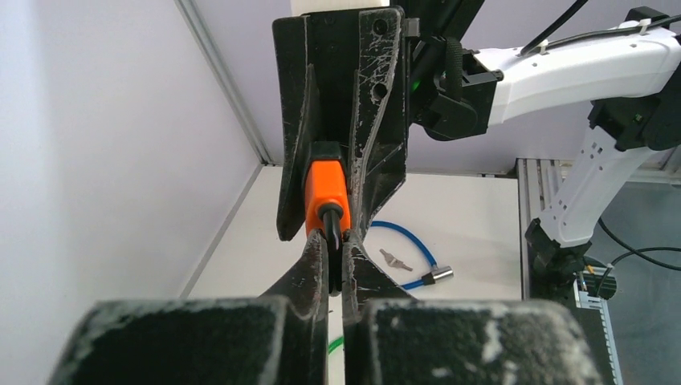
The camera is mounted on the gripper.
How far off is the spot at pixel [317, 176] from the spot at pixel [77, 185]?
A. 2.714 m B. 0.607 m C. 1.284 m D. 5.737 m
B

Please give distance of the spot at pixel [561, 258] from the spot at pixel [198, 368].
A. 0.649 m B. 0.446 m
A

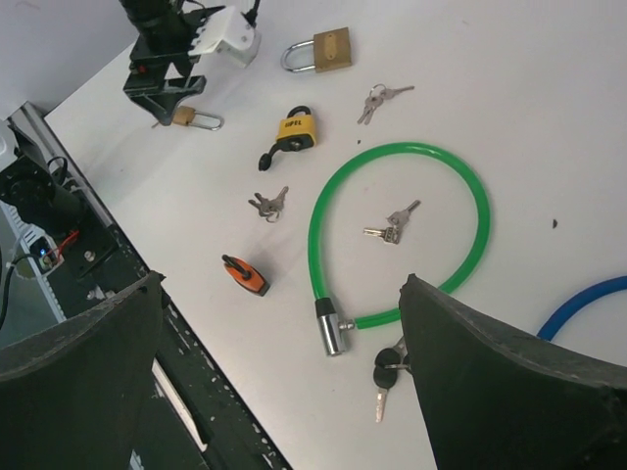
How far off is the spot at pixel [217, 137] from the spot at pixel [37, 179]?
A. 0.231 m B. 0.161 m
A

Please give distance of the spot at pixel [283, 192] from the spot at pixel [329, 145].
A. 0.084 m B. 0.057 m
A

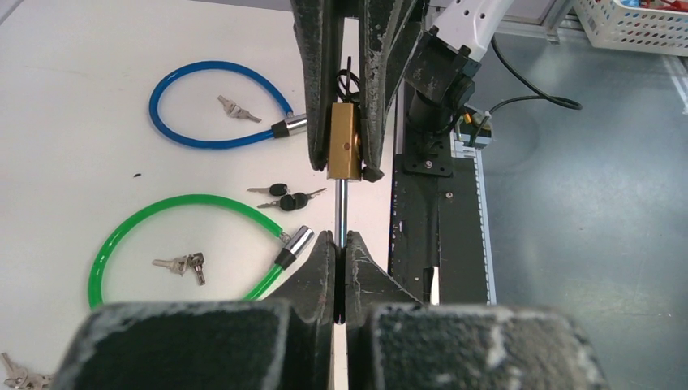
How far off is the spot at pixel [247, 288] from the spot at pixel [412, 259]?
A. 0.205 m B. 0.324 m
A

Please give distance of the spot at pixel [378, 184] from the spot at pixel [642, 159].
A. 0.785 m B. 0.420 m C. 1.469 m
B

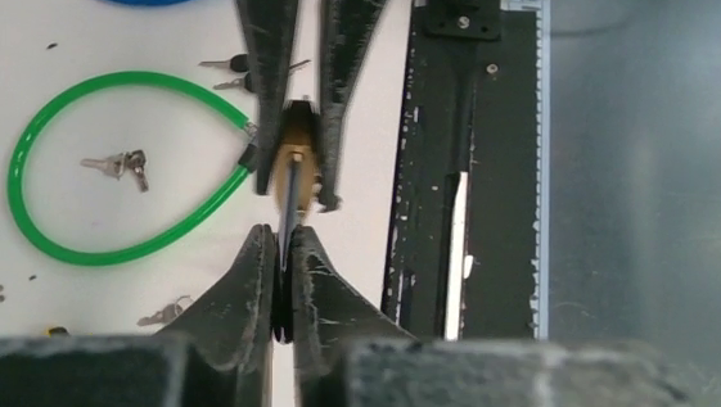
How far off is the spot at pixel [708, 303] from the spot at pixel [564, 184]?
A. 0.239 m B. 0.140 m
B

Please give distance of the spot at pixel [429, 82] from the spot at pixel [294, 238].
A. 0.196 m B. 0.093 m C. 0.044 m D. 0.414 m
D

